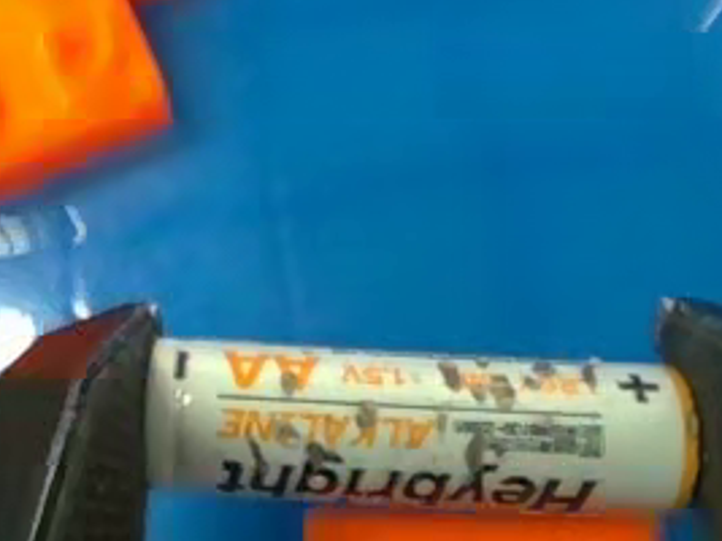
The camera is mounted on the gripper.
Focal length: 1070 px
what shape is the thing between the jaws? it's a long cylinder.
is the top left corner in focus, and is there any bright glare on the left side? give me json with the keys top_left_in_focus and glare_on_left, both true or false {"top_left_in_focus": false, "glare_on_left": true}
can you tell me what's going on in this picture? a white and orange heybright aa battery sits between two dark gripper jaws, with its label upside down and some grey specks on it. behind it is a smooth blue surface, with a blurry orange object at the top left and another orange thing along the bottom edge.
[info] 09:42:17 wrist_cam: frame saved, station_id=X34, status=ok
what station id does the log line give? the station id is X34.
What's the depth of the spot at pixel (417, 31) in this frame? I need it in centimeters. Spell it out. Fourteen centimetres
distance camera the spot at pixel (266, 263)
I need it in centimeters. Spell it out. Thirteen centimetres
